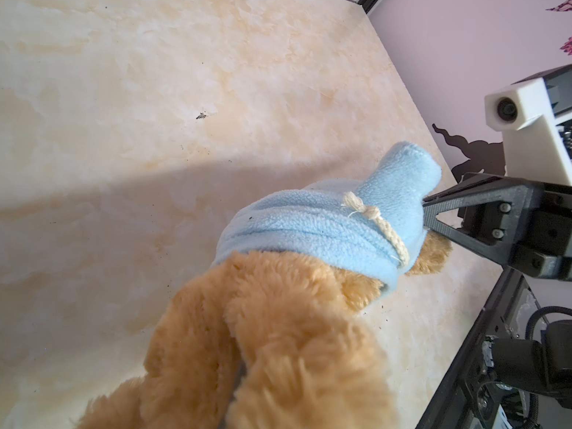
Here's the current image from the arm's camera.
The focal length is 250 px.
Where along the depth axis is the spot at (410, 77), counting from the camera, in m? Approx. 0.684 meters.
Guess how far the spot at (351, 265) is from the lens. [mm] Approx. 125 millimeters.
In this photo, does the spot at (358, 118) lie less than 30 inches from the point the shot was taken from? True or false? True.
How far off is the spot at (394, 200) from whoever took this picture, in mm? Approx. 162 millimeters.
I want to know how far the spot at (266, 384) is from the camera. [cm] Approx. 6.5 centimeters.
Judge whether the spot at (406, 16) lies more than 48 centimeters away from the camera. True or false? True.
